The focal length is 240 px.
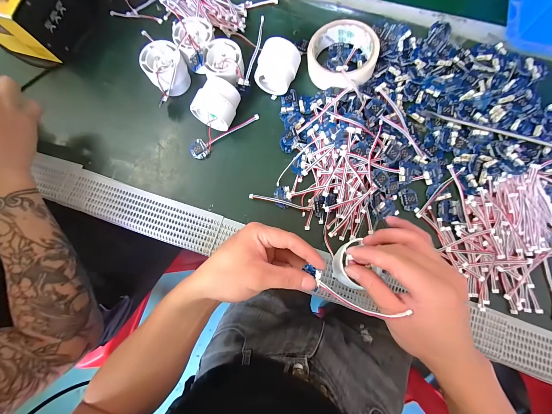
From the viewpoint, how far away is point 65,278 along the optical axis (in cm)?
29.5

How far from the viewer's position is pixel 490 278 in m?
0.298

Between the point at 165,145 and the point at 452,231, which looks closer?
the point at 452,231

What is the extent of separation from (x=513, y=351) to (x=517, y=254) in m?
0.114

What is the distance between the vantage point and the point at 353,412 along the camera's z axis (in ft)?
1.184

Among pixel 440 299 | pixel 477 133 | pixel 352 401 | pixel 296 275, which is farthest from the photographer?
pixel 352 401

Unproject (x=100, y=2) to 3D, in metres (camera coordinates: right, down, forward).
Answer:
(-0.287, -0.334, 0.394)

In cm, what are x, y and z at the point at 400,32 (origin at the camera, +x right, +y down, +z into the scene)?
(18.2, -25.4, 35.3)

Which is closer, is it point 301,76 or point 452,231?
point 452,231

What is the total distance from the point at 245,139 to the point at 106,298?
0.387m

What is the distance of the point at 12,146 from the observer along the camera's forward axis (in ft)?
0.918

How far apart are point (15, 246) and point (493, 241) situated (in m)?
0.556

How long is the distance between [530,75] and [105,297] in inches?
29.89

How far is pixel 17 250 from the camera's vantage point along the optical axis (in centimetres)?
26.9

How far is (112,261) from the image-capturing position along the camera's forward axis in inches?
17.70

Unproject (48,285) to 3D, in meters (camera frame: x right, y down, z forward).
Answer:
(-0.265, 0.091, 0.282)

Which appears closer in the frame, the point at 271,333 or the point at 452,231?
the point at 452,231

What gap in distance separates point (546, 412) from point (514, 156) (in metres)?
0.629

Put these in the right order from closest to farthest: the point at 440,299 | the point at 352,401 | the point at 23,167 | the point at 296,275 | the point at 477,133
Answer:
the point at 440,299 → the point at 296,275 → the point at 23,167 → the point at 477,133 → the point at 352,401

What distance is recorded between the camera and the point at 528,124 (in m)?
0.327

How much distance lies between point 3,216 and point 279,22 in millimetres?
443

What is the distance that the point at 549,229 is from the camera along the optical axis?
0.981 ft

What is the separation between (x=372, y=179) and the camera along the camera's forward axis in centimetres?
30.5
